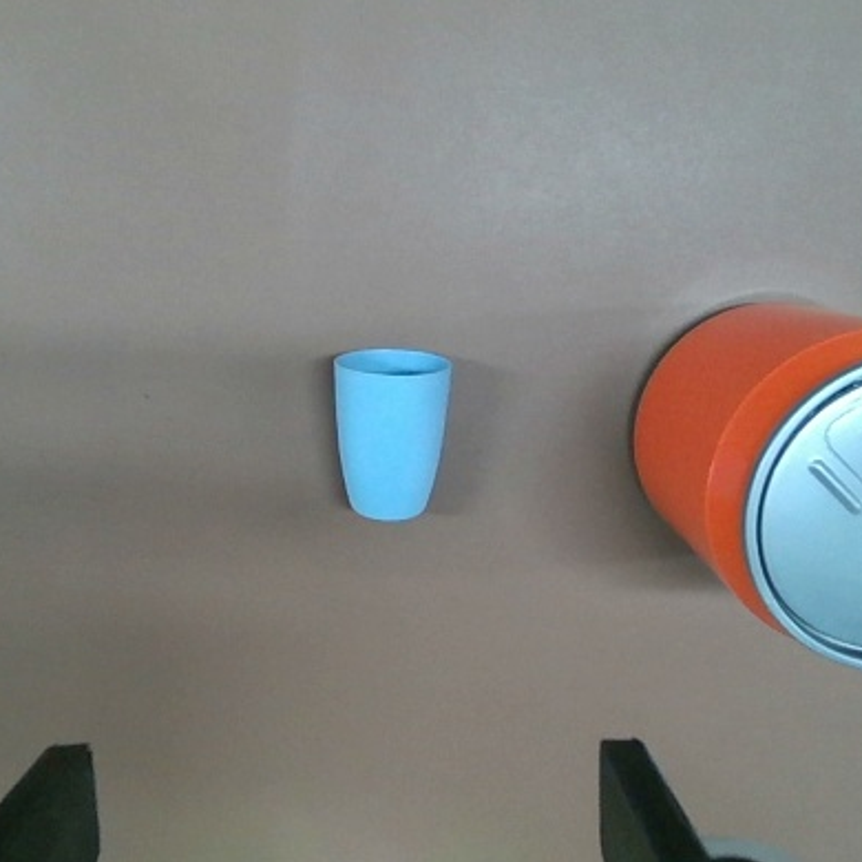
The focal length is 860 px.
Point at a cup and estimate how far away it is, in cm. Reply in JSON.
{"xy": [392, 390], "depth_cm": 54.7}
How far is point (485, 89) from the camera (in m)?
0.563
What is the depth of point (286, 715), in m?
0.679
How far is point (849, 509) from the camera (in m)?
0.416
